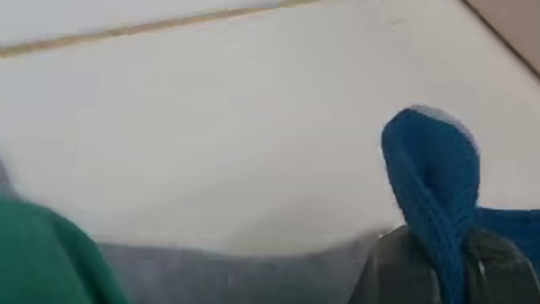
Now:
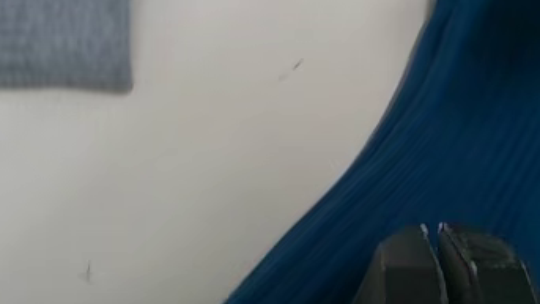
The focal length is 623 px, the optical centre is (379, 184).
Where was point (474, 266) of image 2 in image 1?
on the gripper
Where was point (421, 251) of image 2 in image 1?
on the gripper
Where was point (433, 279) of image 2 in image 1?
on the gripper
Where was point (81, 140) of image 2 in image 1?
out of view
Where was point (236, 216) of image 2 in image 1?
out of view
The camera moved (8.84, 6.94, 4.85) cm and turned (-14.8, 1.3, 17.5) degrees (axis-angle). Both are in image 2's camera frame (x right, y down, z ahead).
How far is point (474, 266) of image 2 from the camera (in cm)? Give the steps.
Match in image 1: it moves with the camera, so can't triangulate
Depth by eye: about 7.5 cm
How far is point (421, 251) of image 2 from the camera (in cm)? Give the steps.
Match in image 1: it moves with the camera, so can't triangulate
Depth by eye: about 8.1 cm
